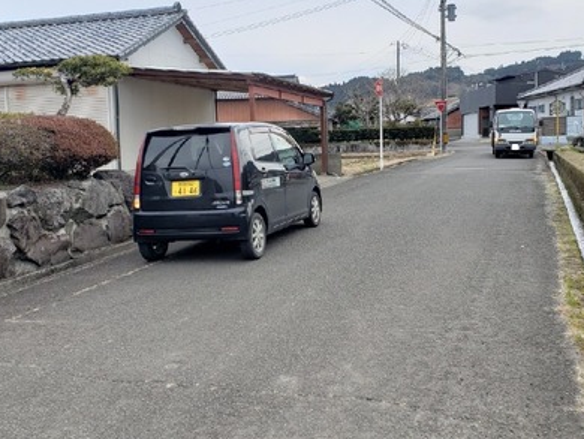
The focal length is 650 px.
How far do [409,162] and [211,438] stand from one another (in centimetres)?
2515

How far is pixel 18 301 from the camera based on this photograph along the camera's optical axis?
6567 millimetres

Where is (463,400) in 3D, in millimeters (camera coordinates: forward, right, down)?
(3728, 980, 1034)

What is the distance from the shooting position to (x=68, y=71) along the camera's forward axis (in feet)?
39.1

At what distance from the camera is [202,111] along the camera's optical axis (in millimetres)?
20583

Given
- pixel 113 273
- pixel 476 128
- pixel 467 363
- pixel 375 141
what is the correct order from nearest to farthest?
pixel 467 363, pixel 113 273, pixel 375 141, pixel 476 128

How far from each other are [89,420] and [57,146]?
17.4 ft

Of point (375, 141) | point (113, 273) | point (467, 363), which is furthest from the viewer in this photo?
point (375, 141)

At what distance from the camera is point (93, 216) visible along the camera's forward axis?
886 cm

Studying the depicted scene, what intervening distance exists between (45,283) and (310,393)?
14.7ft

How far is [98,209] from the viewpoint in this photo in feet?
29.4

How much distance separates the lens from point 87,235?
8.67m

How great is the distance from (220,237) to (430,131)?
3261cm

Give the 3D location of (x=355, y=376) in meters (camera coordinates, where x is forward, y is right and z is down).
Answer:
(4.15, 0.40, 1.00)

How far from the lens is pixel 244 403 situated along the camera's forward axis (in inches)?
150

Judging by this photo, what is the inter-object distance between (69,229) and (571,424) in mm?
6611

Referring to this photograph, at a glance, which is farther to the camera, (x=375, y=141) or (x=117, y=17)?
(x=375, y=141)

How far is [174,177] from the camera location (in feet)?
25.9

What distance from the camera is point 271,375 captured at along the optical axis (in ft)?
13.9

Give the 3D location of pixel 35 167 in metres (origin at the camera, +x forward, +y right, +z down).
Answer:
(8.17, -3.20, -0.66)

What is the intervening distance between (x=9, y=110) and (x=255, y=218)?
10.5 metres

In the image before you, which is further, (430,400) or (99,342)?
(99,342)

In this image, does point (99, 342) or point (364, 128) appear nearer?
point (99, 342)
